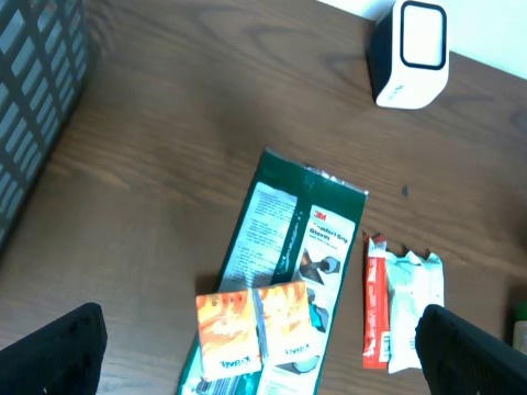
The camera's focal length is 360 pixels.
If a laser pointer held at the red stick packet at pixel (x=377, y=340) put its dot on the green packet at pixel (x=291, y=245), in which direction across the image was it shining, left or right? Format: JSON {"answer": "left"}
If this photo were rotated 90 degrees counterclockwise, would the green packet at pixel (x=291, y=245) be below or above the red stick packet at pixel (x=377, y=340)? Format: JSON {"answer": "below"}
